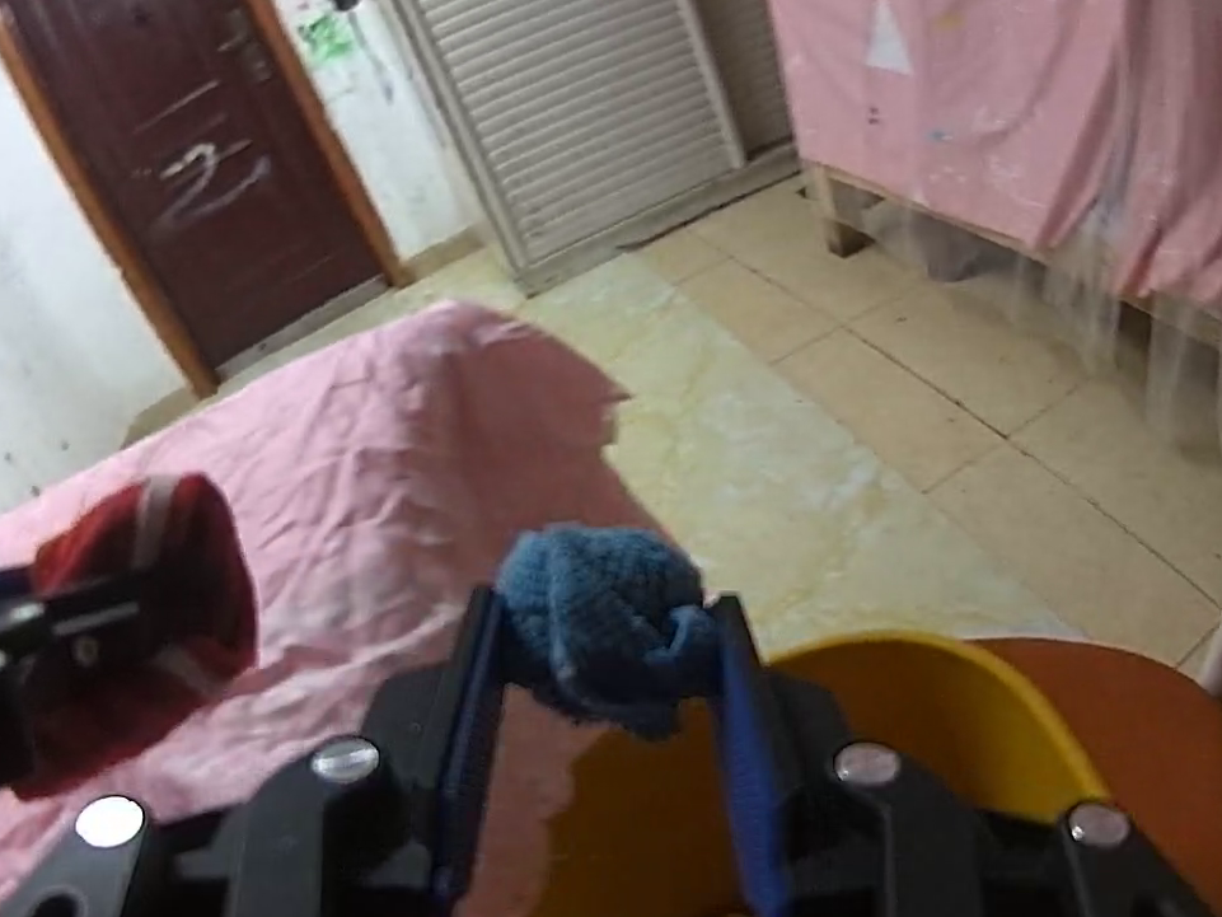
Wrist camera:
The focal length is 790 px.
Measured side to side, is the balled blue knitted sock larger than 10 millimetres? Write 1 for yes and 0 for no.
=> 1
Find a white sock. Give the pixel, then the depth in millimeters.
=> I can't find the white sock in this picture.
